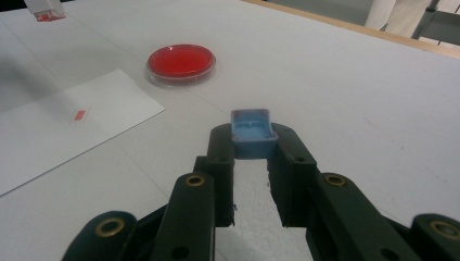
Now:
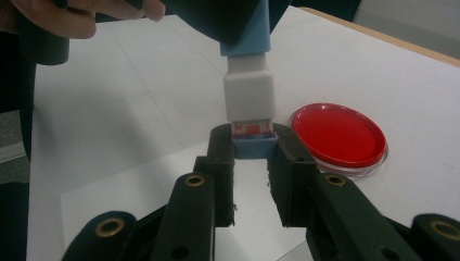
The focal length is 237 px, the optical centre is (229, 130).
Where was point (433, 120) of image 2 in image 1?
[262, 47]
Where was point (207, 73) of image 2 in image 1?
[94, 41]
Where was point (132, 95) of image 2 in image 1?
[23, 63]
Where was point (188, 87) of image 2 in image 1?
[75, 52]
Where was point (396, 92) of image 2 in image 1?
[244, 35]
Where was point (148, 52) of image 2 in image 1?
[38, 32]
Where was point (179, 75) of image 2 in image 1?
[68, 45]
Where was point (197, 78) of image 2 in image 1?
[84, 45]
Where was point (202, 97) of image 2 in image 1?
[86, 57]
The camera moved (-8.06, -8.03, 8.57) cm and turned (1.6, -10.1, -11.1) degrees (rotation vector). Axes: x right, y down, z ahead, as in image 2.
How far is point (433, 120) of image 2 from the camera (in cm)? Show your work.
In image 1: (262, 47)
Lens distortion: small
With the camera's turn undone = (262, 47) rotated by (-1.6, 10.1, 11.1) degrees = (321, 63)
Shift in x = 321 - 433 = -112 px
Pixels from centre = 321 - 229 = 92 px
Depth = (focal length × move right - pixels from centre × move ahead) / shift = (237 × (-8.06) - 92 × 8.57) / (-112) = (-1910.22 - 788.44) / (-112) = -2698.66 / (-112) = 24.1 cm
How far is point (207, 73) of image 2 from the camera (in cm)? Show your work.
In image 1: (94, 41)
Lens distortion: small
With the camera's turn undone = (94, 41) rotated by (-1.6, 10.1, 11.1) degrees = (162, 36)
Shift in x = 162 - 207 = -45 px
Pixels from centre = 162 - 229 = -67 px
Depth = (focal length × move right - pixels from centre × move ahead) / shift = (237 × (-8.06) - (-67) × 8.57) / (-45) = (-1910.22 - (-574.19)) / (-45) = -1336.03 / (-45) = 29.7 cm
